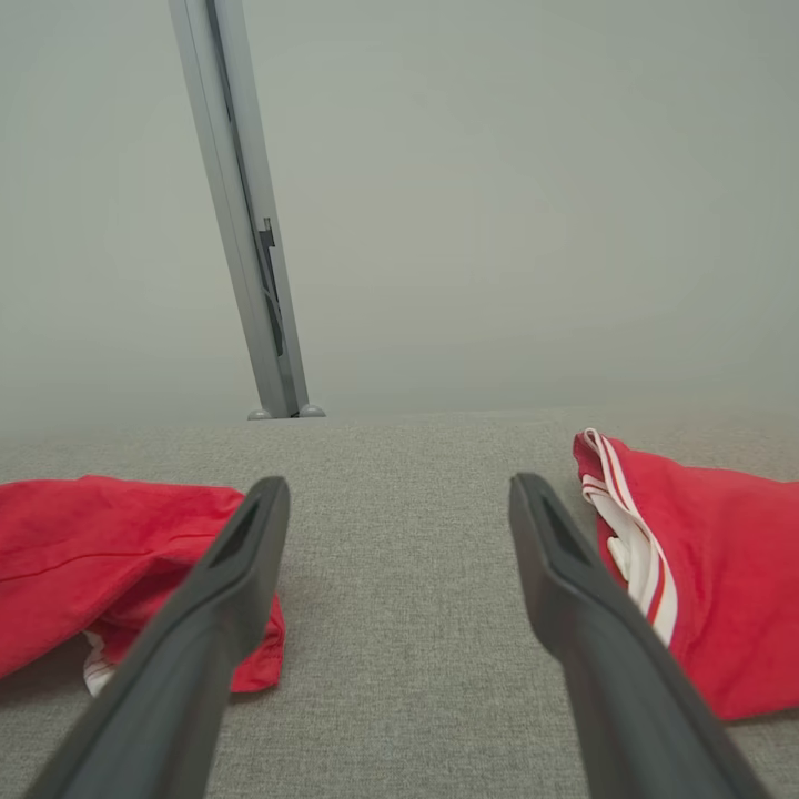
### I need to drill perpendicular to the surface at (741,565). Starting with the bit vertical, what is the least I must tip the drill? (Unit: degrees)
16

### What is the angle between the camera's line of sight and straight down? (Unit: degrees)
66

